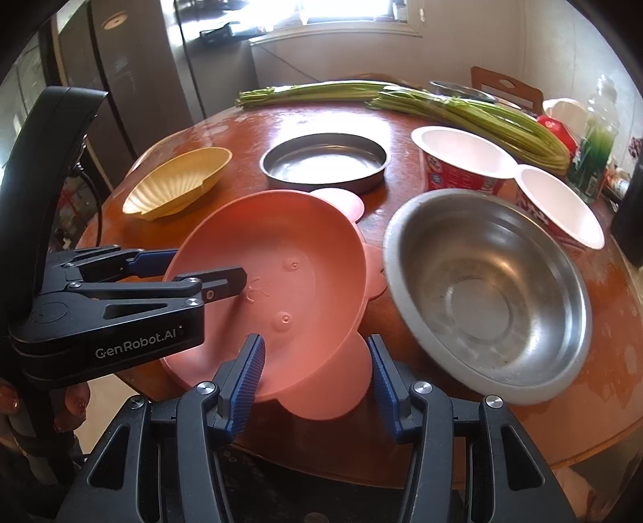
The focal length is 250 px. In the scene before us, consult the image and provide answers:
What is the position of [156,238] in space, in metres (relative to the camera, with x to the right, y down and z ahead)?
(-0.173, -0.040, 0.225)

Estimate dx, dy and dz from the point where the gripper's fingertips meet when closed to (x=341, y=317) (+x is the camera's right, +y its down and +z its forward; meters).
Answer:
(0.012, -0.014, 0.003)

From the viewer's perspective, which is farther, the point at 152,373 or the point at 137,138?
the point at 137,138

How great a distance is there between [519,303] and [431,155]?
0.435ft

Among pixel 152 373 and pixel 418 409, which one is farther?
pixel 152 373

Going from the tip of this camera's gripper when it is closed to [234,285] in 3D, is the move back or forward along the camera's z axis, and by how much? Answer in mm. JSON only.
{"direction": "forward", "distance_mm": 23}

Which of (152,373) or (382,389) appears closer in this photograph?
(382,389)

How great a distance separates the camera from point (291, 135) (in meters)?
0.347

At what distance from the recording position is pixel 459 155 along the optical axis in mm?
220

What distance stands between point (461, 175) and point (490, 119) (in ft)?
0.867

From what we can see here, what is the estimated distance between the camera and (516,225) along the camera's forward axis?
0.452 ft

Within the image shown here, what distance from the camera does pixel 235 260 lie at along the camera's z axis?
0.575ft

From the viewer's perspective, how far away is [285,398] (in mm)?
101

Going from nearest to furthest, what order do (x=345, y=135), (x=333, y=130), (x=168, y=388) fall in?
(x=168, y=388)
(x=345, y=135)
(x=333, y=130)

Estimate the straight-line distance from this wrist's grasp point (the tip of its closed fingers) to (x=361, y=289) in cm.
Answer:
3.7

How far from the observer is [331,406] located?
9.7 centimetres

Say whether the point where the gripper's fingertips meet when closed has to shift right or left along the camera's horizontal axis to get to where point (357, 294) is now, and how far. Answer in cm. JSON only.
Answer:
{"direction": "right", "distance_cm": 2.1}

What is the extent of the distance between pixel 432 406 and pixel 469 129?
0.446 m

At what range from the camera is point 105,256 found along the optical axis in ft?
0.388

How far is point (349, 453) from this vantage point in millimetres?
102

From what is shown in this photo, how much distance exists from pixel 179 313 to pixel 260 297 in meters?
0.077

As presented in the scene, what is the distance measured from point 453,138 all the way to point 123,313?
308 millimetres

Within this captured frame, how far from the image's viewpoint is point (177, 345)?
0.085 m

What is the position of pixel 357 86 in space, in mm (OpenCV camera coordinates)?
(91, -425, 436)

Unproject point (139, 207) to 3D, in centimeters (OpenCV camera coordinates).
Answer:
(-23.0, -8.8, 25.2)

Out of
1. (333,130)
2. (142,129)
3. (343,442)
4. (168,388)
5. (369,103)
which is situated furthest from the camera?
(142,129)

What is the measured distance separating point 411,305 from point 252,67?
4.999 ft
